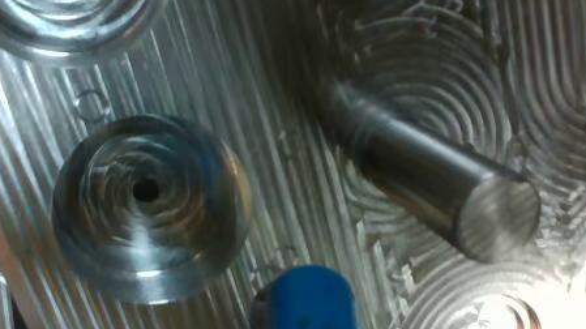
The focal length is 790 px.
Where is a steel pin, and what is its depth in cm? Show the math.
Pixel: (428, 182)
Endpoints: (403, 206), (441, 134)
Size in pixels = √((441 − 403)² + (206 − 134)²) = 81 px
True size ≈ 1.6 cm
Distance from the camera = focal length × true size / size in pixels = 790 × 1.6 / 81 = 15.6 cm
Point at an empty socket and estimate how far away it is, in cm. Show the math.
Pixel: (148, 208)
Endpoints: (52, 210), (249, 210)
Size in pixels = 249 − 52 = 197 px
True size ≈ 4.0 cm
Distance from the camera = focal length × true size / size in pixels = 790 × 4.0 / 197 = 16.0 cm
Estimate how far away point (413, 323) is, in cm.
19.2
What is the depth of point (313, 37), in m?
0.160
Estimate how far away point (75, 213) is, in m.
0.162
